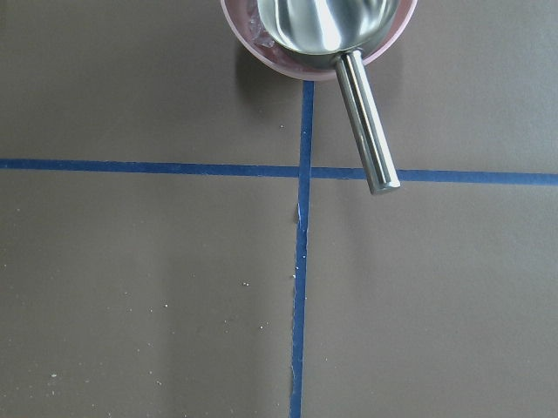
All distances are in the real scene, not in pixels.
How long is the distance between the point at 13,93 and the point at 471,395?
1.664 feet

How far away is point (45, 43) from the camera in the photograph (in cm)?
38.4

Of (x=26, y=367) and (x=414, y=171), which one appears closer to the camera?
(x=414, y=171)

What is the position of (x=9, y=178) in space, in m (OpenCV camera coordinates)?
(-0.260, -0.028, 0.386)

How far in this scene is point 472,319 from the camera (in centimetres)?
35.4

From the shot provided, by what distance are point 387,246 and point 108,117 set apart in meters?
0.284

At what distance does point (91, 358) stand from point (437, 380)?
318 mm

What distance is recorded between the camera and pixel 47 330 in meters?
0.383

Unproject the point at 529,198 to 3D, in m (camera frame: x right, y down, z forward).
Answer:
(0.217, -0.008, 0.351)

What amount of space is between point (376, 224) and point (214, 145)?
6.45 inches

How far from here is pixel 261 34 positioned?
308 millimetres

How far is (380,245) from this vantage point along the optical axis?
360mm

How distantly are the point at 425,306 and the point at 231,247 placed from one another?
0.595 feet

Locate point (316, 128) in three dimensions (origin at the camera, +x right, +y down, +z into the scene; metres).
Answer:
(0.033, -0.072, 0.365)

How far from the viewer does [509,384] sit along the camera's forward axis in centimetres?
35.1

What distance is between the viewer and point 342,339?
0.362 meters

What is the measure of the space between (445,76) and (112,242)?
33.9cm

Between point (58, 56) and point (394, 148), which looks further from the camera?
point (58, 56)

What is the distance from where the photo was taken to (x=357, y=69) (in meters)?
0.261

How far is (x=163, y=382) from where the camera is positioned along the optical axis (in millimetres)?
375
